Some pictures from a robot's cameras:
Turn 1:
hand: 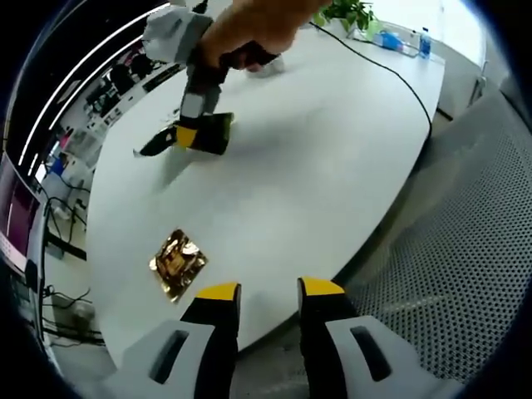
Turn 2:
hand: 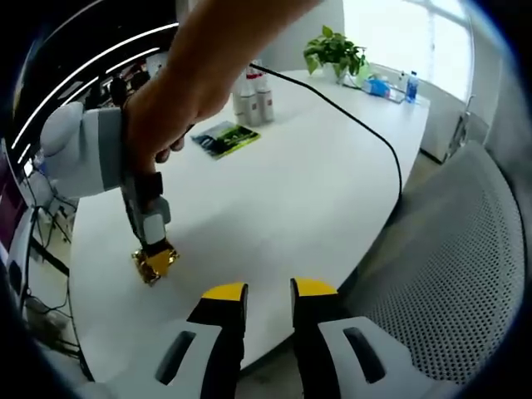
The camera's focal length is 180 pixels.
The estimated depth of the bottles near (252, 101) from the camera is 36 centimeters.
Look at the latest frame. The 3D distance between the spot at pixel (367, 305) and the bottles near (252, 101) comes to 43 centimeters.
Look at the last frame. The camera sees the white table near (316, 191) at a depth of 25 centimeters.
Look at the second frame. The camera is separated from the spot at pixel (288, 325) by 14 centimeters.
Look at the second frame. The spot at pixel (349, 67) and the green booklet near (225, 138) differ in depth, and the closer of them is the green booklet near (225, 138).
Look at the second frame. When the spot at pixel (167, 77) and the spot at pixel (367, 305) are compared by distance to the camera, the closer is the spot at pixel (167, 77).
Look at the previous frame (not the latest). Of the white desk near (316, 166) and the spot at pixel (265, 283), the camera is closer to the spot at pixel (265, 283).
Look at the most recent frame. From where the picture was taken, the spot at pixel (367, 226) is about 20 centimeters away.
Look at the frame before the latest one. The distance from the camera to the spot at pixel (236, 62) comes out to 16 centimeters.
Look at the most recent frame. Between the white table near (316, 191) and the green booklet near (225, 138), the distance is 24 centimeters.
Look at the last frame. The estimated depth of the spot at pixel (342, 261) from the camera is 17 centimeters.
